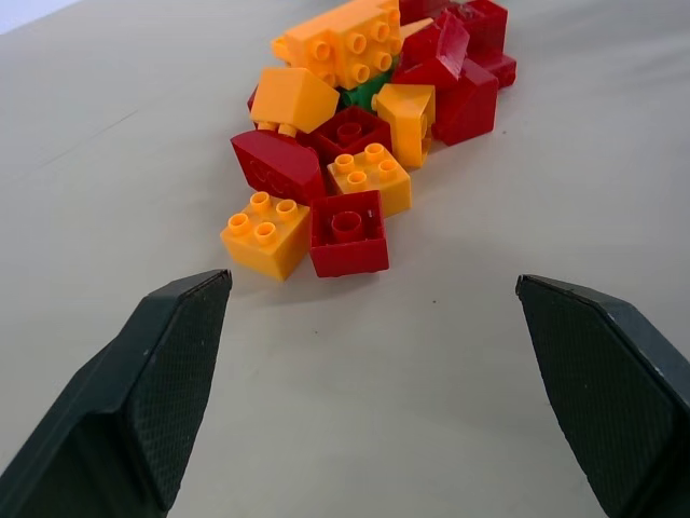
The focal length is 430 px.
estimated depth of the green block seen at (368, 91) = 21.6 centimeters
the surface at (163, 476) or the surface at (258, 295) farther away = The surface at (258, 295)
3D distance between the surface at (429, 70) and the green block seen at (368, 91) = 3.3 centimeters
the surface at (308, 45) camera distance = 19.8 centimeters
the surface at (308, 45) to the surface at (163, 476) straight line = 18.9 centimeters
